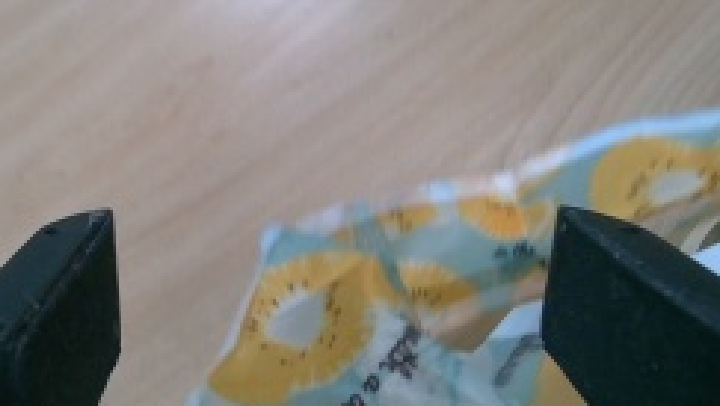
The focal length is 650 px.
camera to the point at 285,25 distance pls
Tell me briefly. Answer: Depth: 35.4 centimeters.
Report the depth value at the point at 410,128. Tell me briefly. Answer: 30.9 centimeters.
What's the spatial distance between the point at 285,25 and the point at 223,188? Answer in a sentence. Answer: My estimate is 10.8 centimeters.
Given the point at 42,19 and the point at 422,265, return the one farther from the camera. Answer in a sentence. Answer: The point at 42,19 is deeper.
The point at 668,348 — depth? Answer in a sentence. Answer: That's 7.9 centimeters.
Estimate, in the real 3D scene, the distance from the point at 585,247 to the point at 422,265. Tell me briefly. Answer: About 13.8 centimeters.
